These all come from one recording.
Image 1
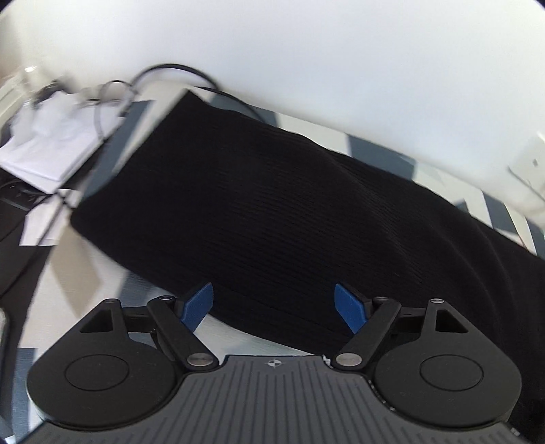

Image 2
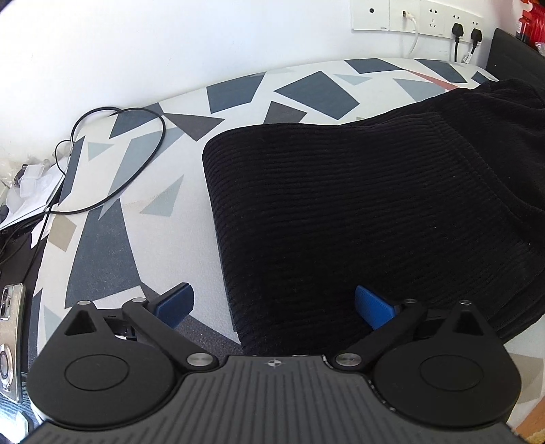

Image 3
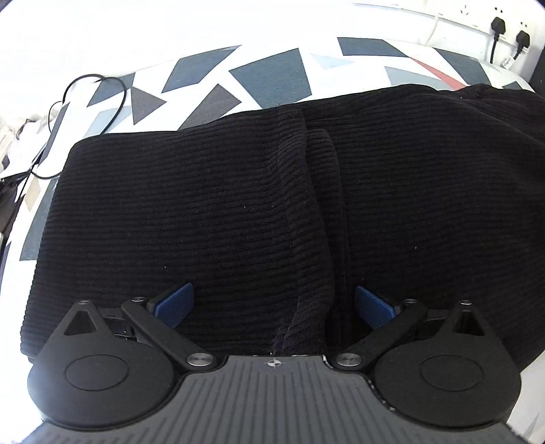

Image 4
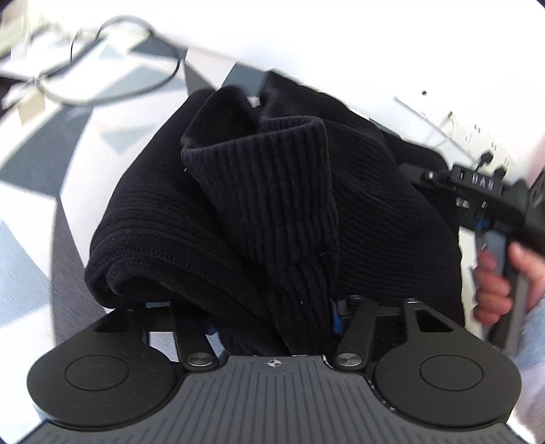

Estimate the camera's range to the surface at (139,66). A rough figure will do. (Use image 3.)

approx. 339 mm

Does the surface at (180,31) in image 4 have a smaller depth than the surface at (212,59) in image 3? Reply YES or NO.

NO

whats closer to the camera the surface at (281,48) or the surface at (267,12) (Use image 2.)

the surface at (267,12)

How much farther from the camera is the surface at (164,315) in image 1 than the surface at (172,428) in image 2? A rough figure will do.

46 mm

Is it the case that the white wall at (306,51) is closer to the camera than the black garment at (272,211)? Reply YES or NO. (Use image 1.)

NO

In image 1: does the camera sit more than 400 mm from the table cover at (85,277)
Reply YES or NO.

NO

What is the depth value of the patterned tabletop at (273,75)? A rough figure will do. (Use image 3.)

approx. 237 mm

